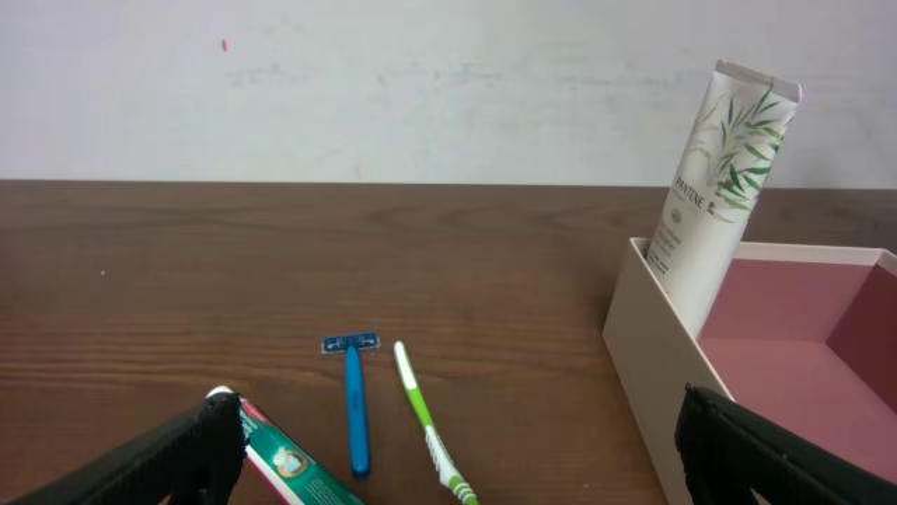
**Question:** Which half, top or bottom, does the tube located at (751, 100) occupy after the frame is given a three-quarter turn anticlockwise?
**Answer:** bottom

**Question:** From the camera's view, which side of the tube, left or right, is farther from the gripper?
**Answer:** right

